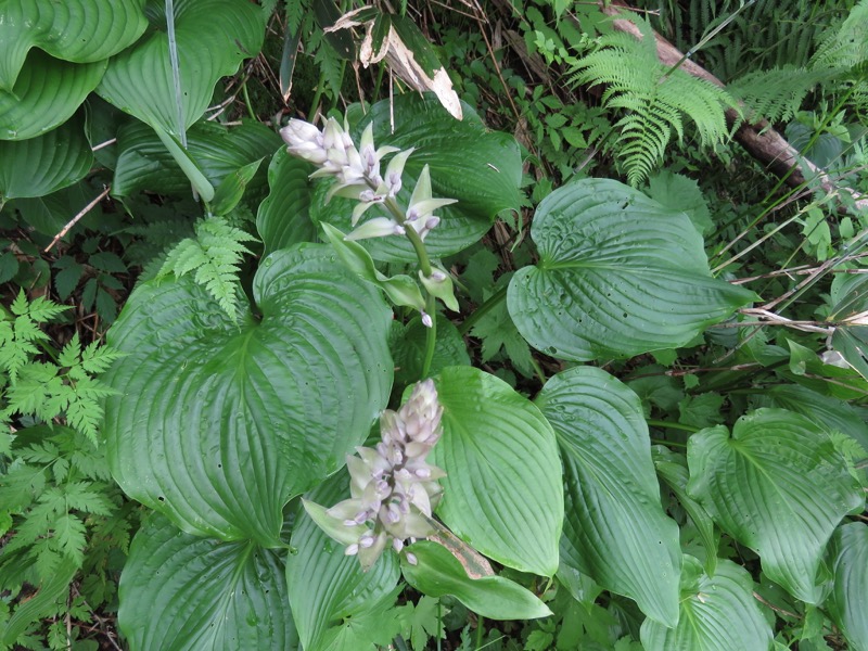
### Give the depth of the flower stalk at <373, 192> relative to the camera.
around 0.396 metres

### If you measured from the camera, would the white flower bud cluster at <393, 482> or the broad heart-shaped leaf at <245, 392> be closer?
the white flower bud cluster

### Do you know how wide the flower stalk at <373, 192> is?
around 0.069 metres

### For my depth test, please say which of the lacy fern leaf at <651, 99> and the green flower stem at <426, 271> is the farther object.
the lacy fern leaf

